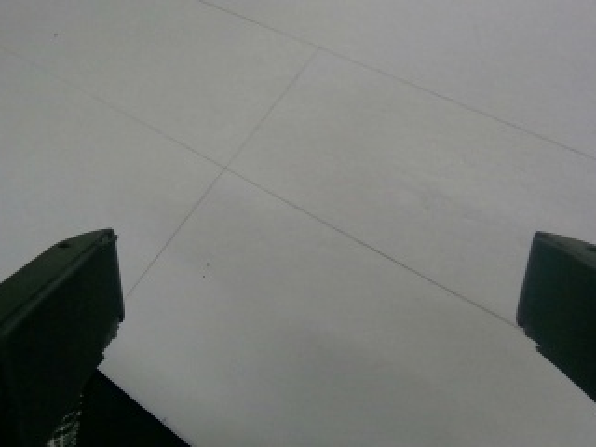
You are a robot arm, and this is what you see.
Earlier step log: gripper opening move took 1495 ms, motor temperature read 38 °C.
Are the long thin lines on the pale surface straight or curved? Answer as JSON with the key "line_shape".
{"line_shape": "straight"}

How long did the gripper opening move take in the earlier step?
The gripper opening move took 1495 ms.

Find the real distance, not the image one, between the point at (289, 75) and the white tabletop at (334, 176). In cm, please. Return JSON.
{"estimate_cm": 6.9}

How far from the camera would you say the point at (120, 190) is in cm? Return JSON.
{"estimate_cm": 20.5}

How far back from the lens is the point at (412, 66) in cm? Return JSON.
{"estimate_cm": 22.5}

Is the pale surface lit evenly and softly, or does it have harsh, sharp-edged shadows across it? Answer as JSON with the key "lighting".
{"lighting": "even and soft"}

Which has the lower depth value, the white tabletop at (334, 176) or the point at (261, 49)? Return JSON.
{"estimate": "white tabletop at (334, 176)"}

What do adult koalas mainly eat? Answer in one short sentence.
Adult koalas mainly eat eucalyptus leaves.

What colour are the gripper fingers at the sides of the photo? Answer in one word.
Black

